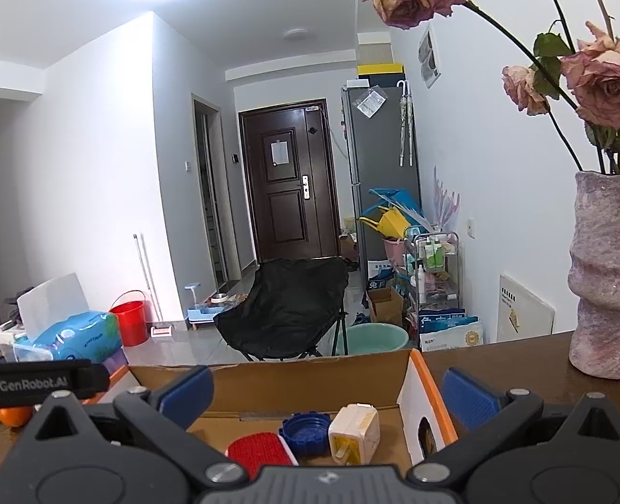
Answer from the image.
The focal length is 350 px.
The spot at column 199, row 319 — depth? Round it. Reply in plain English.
Roughly 2.7 m.
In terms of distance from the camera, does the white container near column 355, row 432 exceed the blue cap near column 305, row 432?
Nope
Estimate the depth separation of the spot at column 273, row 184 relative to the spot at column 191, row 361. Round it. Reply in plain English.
The spot at column 273, row 184 is 2.4 m farther back.
